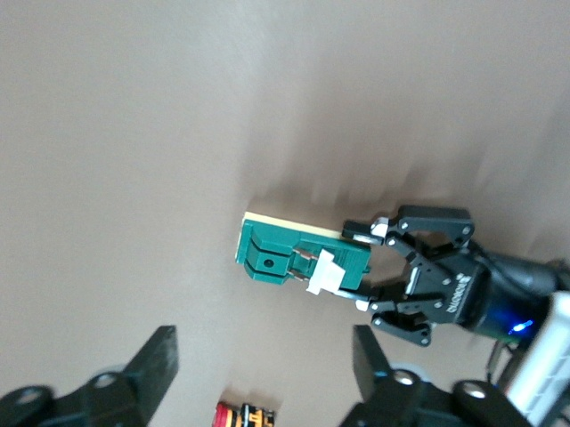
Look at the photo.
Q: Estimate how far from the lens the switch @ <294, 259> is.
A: 30.6 centimetres.
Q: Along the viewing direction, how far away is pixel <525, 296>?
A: 26.7 centimetres.
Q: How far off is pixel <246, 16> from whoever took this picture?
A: 26.0 centimetres.
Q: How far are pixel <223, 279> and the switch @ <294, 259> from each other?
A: 9.2 centimetres.
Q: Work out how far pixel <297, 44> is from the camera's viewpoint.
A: 26.7 centimetres.
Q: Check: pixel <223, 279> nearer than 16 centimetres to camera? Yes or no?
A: No.
